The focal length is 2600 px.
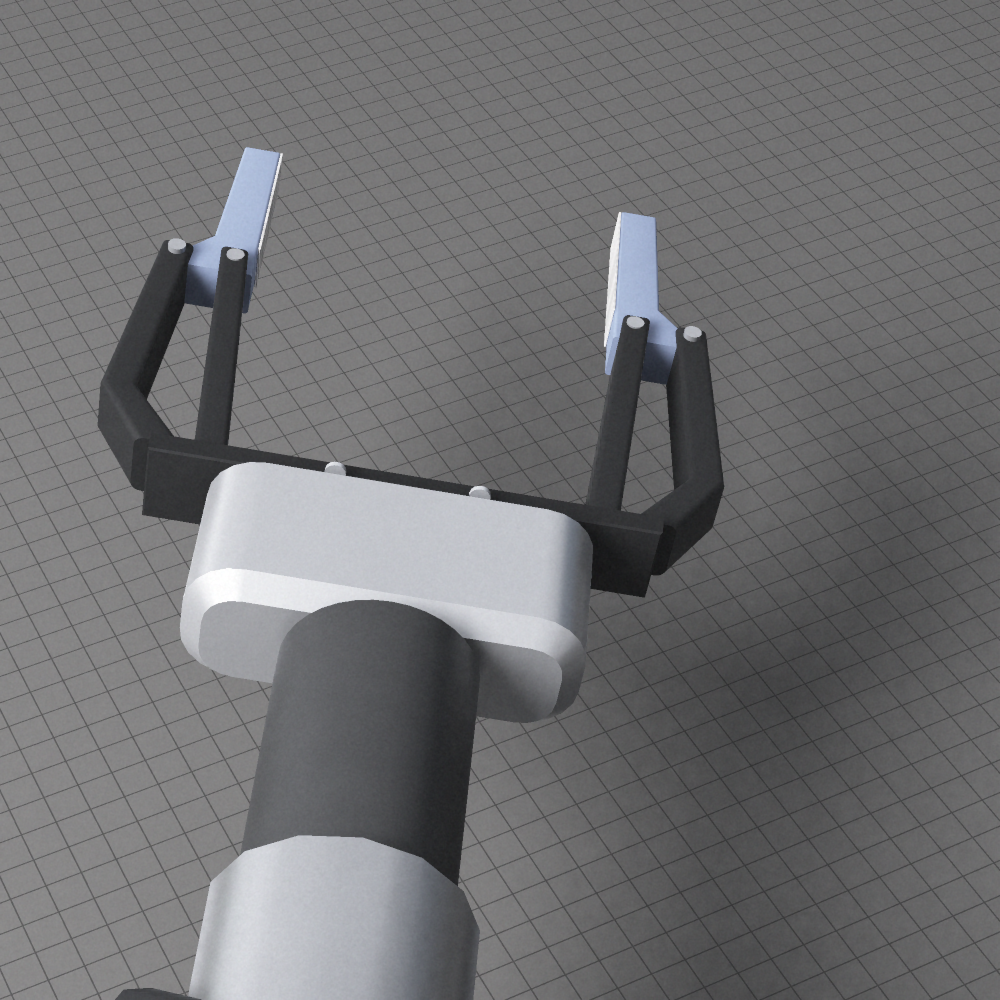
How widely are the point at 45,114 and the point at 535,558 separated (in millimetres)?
398

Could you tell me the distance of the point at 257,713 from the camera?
2.301ft

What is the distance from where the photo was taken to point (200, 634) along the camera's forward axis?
57.7cm

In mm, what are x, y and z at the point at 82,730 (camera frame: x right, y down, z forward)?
(-112, 62, 697)

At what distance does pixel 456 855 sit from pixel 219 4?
1.689 feet

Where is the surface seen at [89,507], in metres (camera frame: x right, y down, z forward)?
(-0.120, 0.002, 0.763)

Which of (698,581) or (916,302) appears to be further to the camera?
(916,302)

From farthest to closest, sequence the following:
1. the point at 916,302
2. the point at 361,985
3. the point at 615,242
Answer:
the point at 916,302, the point at 615,242, the point at 361,985

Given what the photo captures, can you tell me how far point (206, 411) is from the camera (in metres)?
0.616

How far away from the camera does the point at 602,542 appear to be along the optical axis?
2.005 feet

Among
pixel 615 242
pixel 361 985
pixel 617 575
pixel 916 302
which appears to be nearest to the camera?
pixel 361 985

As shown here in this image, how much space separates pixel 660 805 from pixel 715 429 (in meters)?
0.103

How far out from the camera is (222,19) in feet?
3.148

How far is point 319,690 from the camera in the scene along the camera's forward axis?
54.4 centimetres

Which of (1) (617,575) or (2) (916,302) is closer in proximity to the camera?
(1) (617,575)

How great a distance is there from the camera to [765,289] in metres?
0.836

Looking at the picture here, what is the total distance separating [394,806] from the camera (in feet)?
1.708

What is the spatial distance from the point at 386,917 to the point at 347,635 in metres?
0.079

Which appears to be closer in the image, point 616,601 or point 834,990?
point 834,990

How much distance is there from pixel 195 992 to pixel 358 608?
100 mm

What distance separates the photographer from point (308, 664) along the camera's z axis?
55.2 centimetres

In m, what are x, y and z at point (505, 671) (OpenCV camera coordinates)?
(0.001, 0.038, 0.577)

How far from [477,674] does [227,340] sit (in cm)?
11.9
